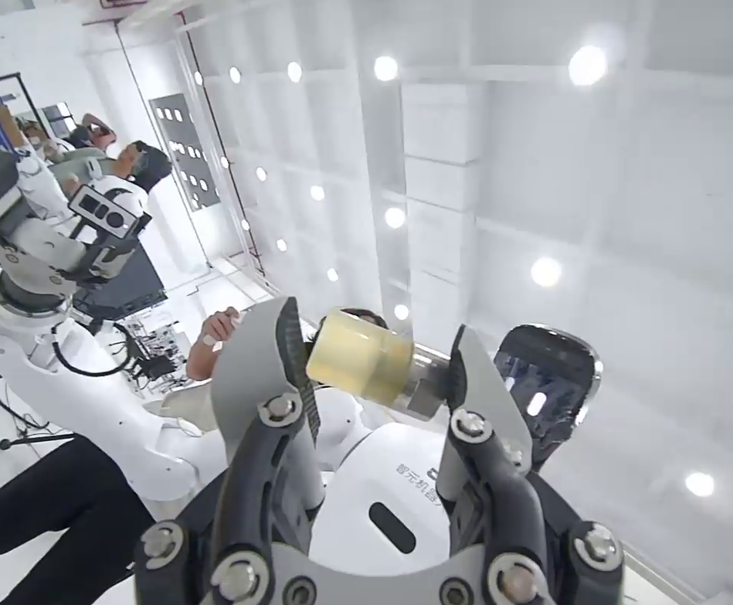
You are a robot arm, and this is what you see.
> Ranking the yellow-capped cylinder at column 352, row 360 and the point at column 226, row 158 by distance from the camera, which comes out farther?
The point at column 226, row 158
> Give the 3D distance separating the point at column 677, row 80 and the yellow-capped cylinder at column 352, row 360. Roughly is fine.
2.6m
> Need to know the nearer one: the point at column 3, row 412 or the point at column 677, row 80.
The point at column 677, row 80
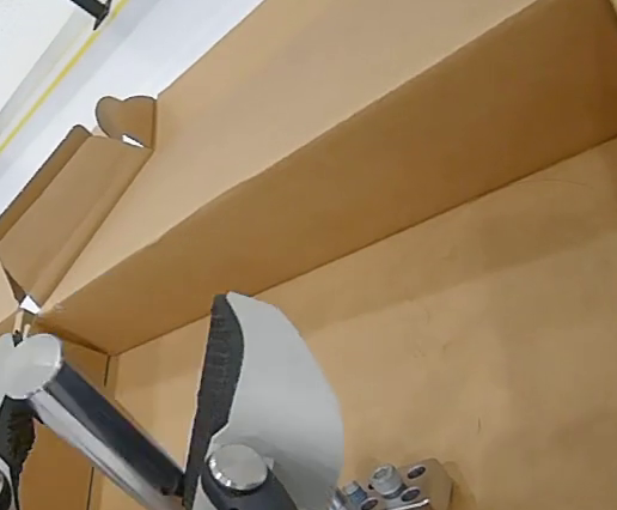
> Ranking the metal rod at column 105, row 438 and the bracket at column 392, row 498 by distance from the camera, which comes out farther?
The bracket
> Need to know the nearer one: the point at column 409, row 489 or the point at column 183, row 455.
The point at column 409, row 489
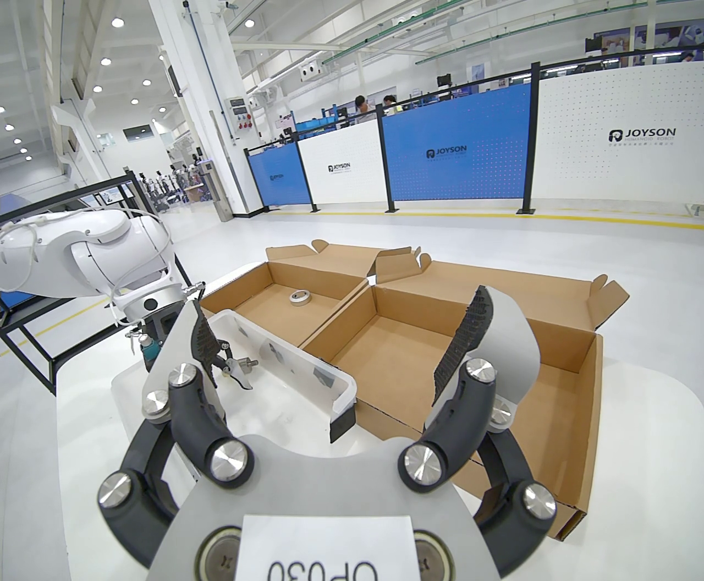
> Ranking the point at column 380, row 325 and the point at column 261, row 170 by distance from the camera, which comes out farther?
The point at column 261, row 170
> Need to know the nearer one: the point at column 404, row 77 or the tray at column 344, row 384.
The tray at column 344, row 384
